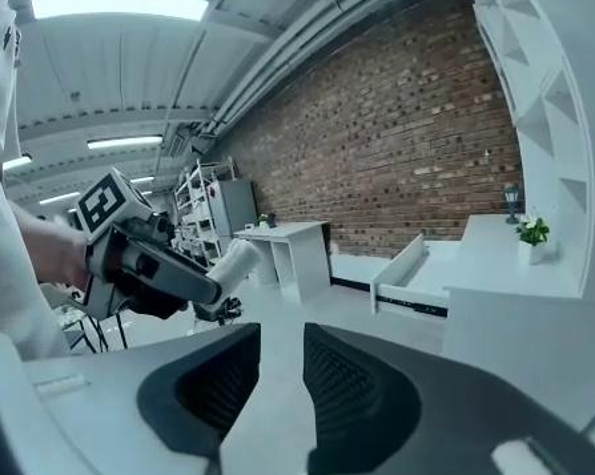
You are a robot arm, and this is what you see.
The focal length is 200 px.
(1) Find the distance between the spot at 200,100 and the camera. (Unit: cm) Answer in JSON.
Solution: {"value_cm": 260.2}
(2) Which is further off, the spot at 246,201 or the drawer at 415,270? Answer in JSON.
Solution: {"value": "spot at 246,201"}
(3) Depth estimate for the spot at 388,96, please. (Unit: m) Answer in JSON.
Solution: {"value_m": 1.342}
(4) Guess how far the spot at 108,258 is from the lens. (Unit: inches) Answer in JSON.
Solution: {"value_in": 6.0}
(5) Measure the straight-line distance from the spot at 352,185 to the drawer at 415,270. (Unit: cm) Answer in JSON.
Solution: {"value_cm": 117.7}
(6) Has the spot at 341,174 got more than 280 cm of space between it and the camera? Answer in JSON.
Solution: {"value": false}
